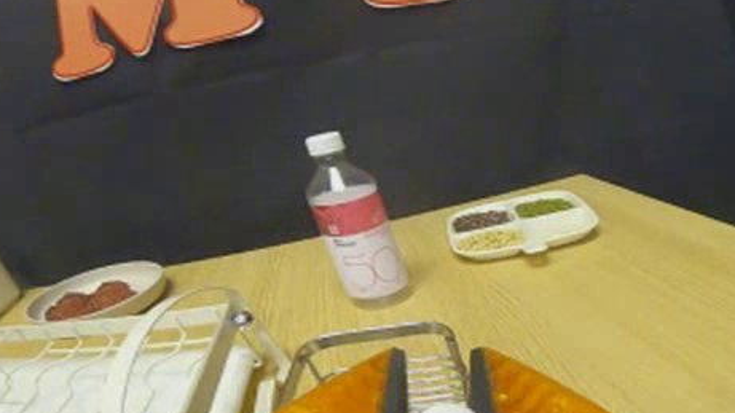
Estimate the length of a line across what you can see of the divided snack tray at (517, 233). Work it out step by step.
Actual span: about 16.4 cm
Opposite edges: (449, 240), (594, 210)
Span in the image = sqrt((594 - 449)^2 + (240 - 210)^2) = 148 px
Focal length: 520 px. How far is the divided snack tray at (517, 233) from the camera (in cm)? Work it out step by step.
Depth = focal length * actual span / span in the image = 520 * 16.4 / 148 = 57.6 cm
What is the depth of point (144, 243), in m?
0.686
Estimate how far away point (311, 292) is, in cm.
51.4
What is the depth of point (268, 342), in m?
0.366
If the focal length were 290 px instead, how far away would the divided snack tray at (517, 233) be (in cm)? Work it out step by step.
Depth = focal length * actual span / span in the image = 290 * 16.4 / 148 = 32.1 cm
